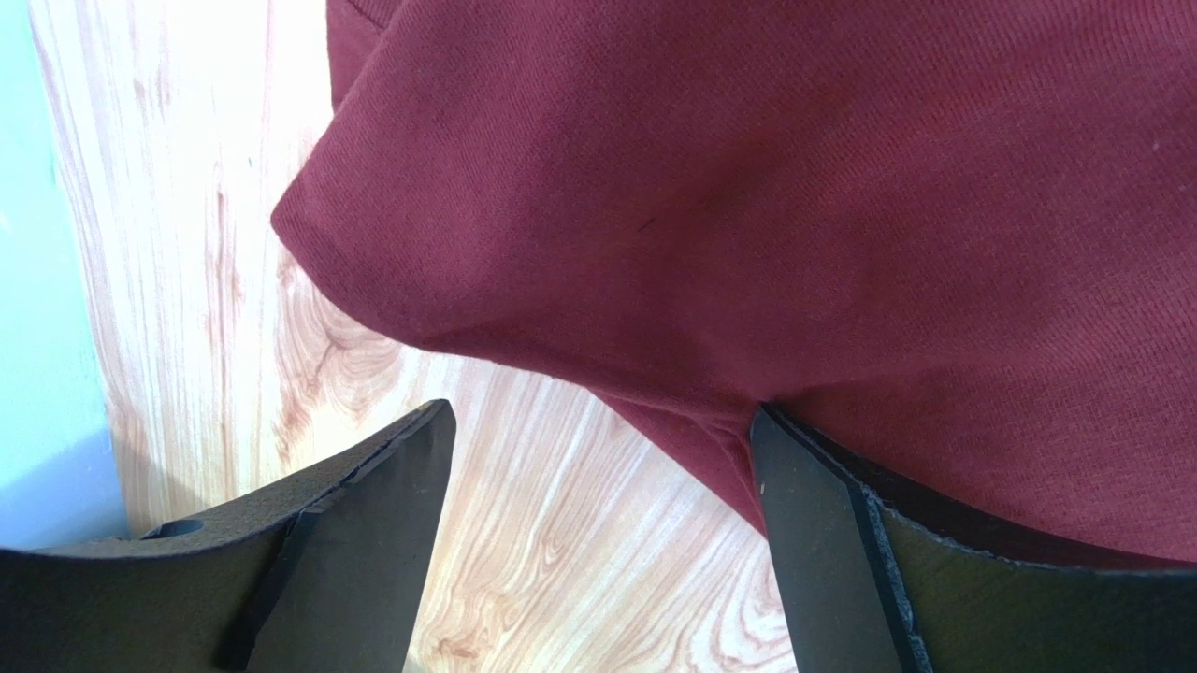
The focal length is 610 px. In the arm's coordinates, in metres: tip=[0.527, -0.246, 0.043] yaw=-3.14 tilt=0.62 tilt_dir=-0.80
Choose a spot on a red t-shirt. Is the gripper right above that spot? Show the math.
Red t-shirt: at (787, 210)
Where the gripper would land: (625, 397)
Gap right in the image ~ 0.037 m
Gap up in the image ~ 0.056 m
Image right, in the arm's axes = (cos(yaw), sin(yaw)) = (cos(-3.14), sin(-3.14)) = (-1.000, -0.002)
Image up, in the arm's axes = (-sin(yaw), cos(yaw)) = (0.002, -1.000)
Move = gap right * image right + gap up * image up = 0.037 * (-1.000, -0.002) + 0.056 * (0.002, -1.000) = (-0.037, -0.056) m
Goal = tip + move = (0.527, -0.246) + (-0.037, -0.056) = (0.490, -0.302) m
Length of the move = sqrt((-0.037)**2 + (-0.056)**2) = 0.067 m
Lined up (within 0.02 m)? 0.067 >= 0.02, so no
